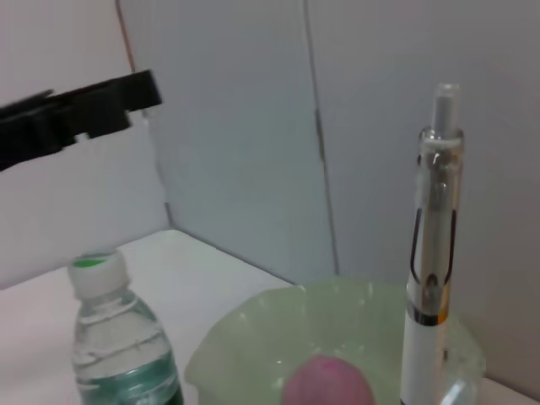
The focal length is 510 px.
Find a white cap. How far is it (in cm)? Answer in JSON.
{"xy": [98, 274], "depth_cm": 28.7}
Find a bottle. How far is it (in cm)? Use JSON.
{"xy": [124, 366], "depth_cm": 30.0}
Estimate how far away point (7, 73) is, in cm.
66.4
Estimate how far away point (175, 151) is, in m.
0.734
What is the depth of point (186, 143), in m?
0.700
